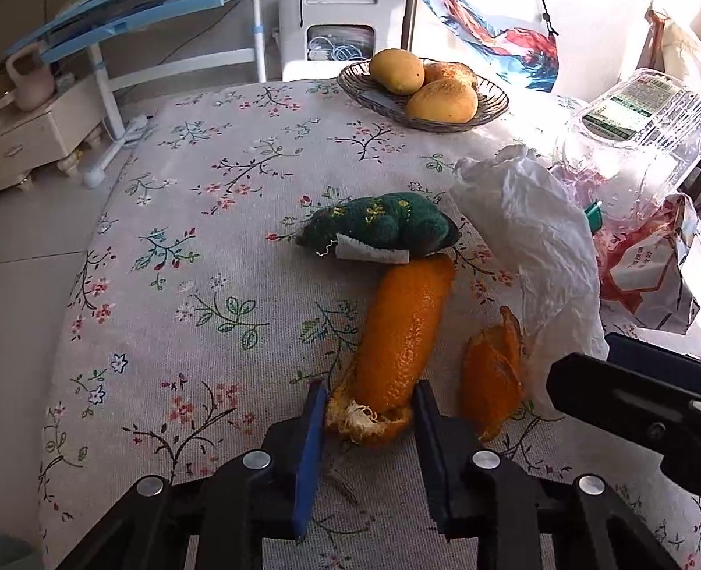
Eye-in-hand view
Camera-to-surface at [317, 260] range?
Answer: The camera is 16.9 cm from the surface at [317, 260].
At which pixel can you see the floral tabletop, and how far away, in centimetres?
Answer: [205, 250], 17.1 cm
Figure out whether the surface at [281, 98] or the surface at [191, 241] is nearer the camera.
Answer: Going with the surface at [191, 241].
